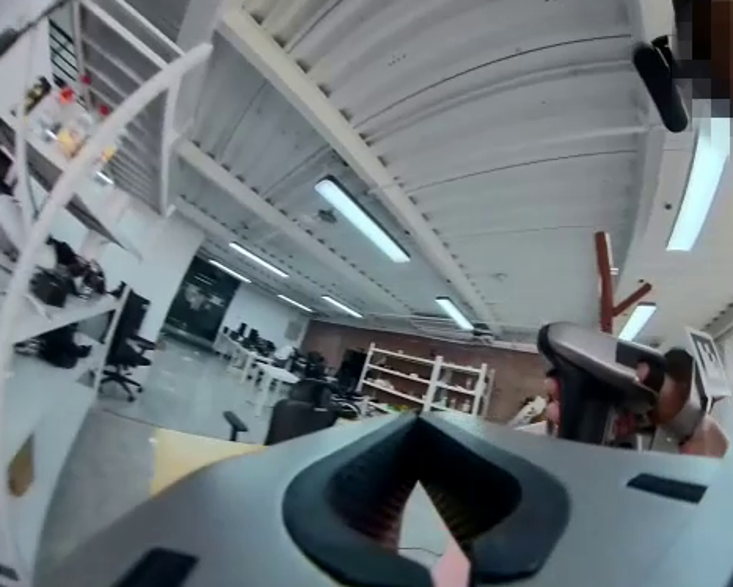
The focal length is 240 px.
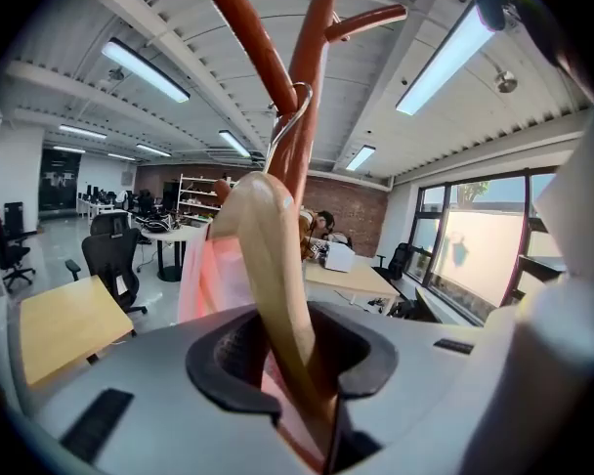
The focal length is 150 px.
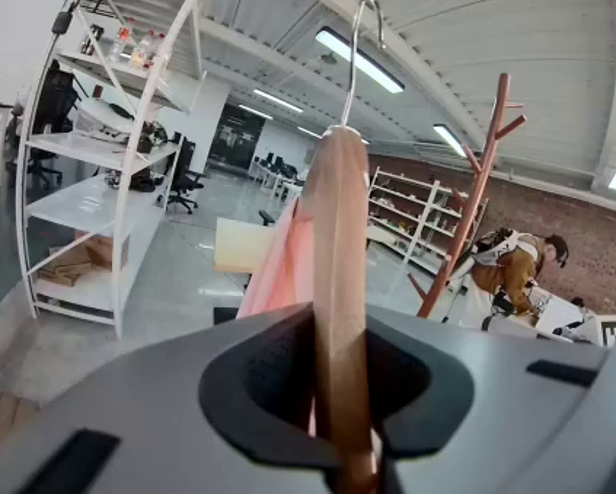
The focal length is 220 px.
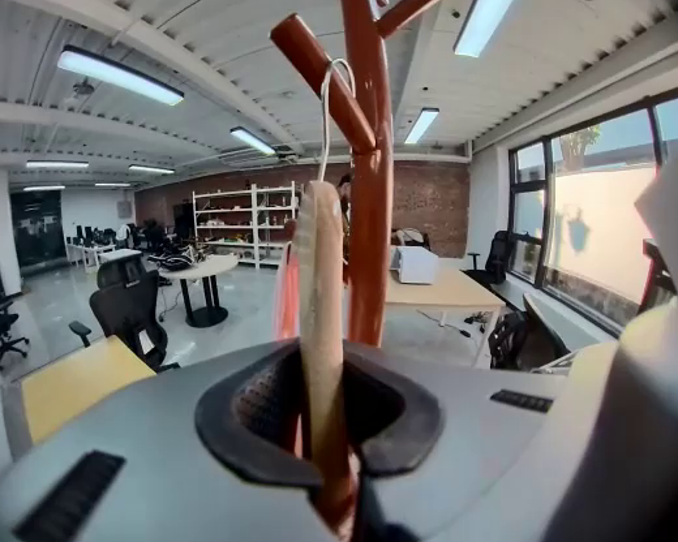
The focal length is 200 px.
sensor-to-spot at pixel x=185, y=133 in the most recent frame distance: 7.7 ft
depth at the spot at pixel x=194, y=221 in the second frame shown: 14.2 ft
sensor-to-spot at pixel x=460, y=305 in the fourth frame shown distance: 4.5 ft
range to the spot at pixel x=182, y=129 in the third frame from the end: 8.1 ft
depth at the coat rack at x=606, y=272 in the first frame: 1.1 ft
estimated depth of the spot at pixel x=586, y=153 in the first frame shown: 3.4 ft
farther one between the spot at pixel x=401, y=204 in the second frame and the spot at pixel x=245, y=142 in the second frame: The spot at pixel x=401, y=204 in the second frame
